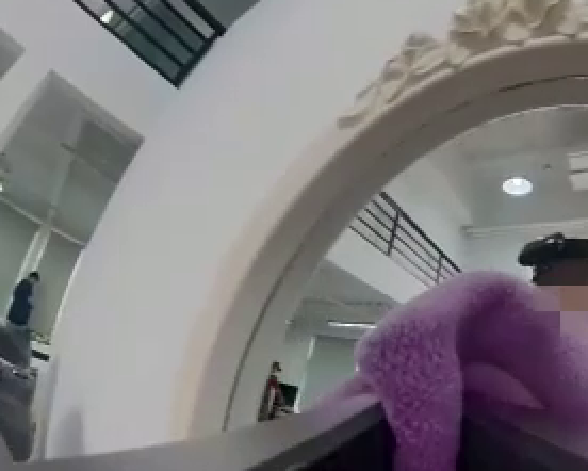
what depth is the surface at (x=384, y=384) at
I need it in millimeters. About 78 mm
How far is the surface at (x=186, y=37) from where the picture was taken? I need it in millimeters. About 2587 mm
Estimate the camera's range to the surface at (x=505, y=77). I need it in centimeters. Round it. About 19 cm
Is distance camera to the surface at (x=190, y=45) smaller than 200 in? Yes
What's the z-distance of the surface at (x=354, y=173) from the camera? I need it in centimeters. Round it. About 28 cm
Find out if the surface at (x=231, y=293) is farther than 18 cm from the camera Yes
